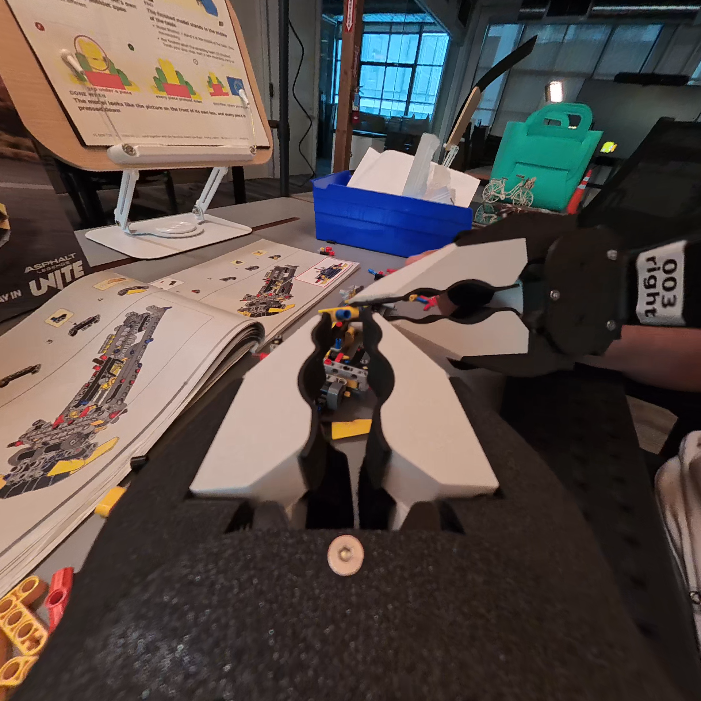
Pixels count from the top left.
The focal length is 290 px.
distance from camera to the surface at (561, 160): 42 inches
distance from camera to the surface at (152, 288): 12 inches
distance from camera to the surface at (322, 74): 195 inches
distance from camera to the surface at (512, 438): 3 inches
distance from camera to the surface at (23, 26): 11 inches
